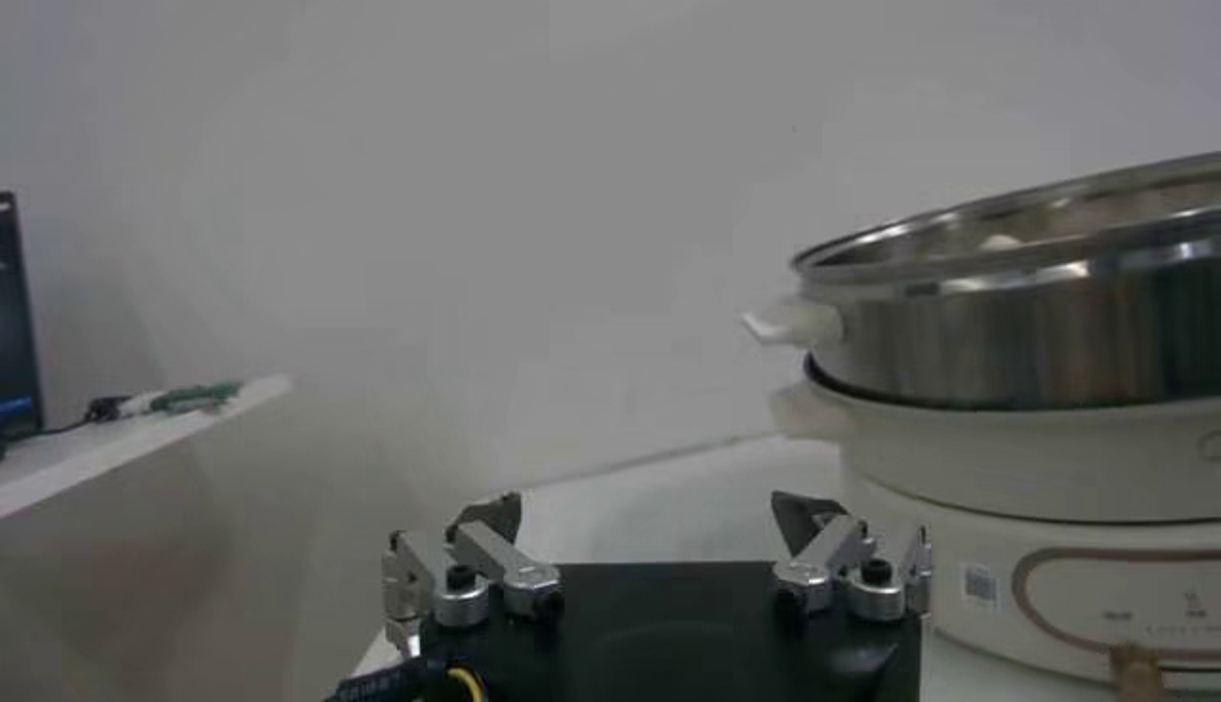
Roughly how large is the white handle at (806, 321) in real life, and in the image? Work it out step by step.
Physical size ≈ 5.8 cm
Endpoints: (745, 321), (842, 321)
Size in the image = 842 − 745 = 97 px
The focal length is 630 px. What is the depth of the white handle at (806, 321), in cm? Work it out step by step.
Distance = focal length × physical size ÷ size in the image = 630 × 5.8 ÷ 97 = 37.7 cm
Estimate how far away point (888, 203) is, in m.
0.670
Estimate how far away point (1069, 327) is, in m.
0.254
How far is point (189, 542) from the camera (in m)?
0.817
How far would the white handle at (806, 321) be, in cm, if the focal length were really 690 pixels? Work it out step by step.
Distance = focal length × physical size ÷ size in the image = 690 × 5.8 ÷ 97 = 41.3 cm
